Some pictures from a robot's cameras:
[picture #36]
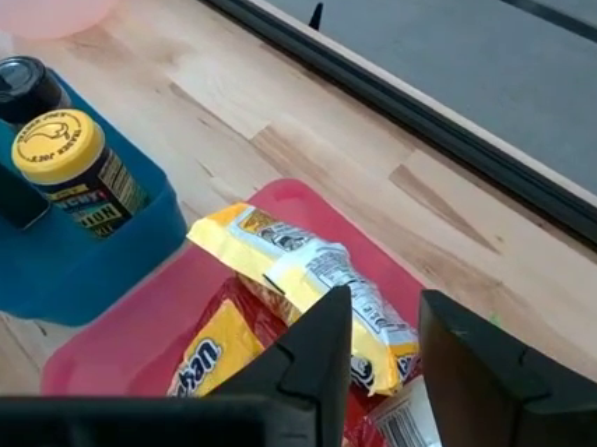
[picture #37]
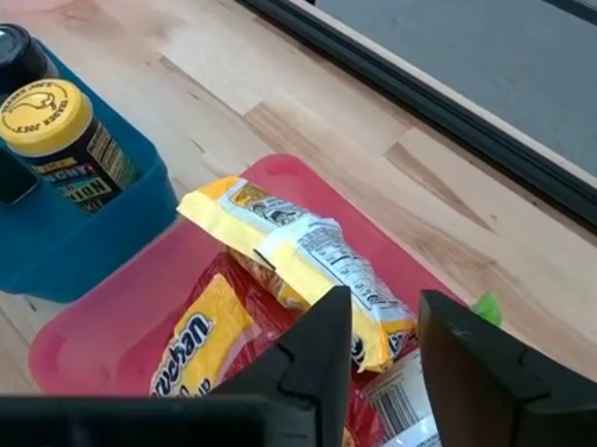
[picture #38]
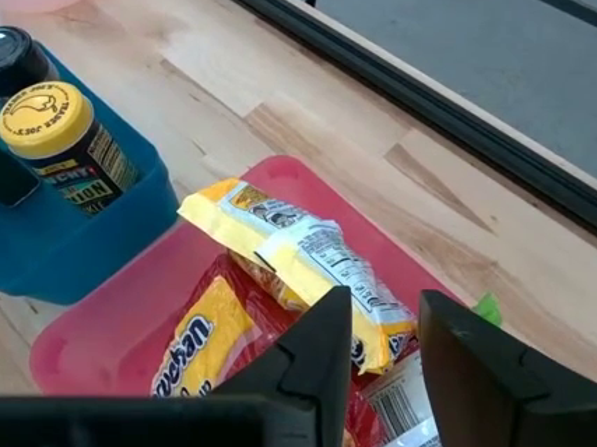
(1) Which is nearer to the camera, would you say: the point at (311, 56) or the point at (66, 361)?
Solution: The point at (66, 361) is closest.
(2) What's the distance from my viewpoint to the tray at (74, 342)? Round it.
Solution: Estimated at 11 inches.
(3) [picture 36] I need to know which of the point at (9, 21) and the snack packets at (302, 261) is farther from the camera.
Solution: Looks like the point at (9, 21).
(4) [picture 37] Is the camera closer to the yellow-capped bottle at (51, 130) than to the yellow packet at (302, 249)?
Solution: no
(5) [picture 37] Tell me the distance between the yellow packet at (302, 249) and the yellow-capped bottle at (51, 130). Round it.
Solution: Approximately 6 inches.
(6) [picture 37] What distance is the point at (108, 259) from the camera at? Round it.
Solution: That's 13 inches.
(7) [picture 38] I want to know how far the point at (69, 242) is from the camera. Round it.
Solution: 11 inches from the camera.
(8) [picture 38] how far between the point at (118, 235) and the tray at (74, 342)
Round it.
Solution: Approximately 3 inches.
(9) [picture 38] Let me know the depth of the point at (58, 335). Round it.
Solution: Depth: 10 inches.
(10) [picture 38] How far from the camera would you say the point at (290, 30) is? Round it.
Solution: 17 inches from the camera.
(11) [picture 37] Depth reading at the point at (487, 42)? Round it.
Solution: Estimated at 62 inches.
